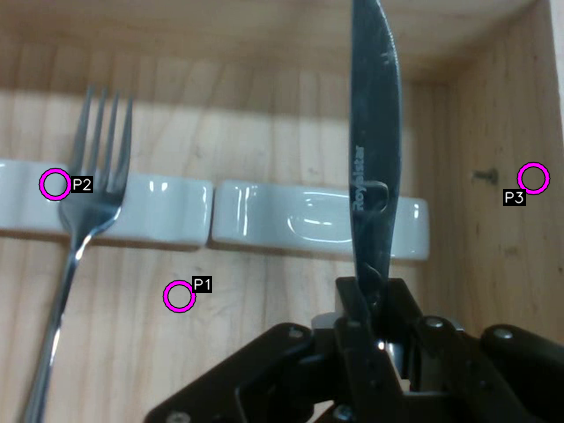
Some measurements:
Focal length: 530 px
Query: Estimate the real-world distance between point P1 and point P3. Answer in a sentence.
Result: It comes to 17 cm.
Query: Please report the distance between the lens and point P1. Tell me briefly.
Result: 27 cm from the camera.
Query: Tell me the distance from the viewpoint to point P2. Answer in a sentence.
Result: The depth is 26 cm.
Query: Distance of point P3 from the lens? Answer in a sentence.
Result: The camera is 23 cm from point P3.
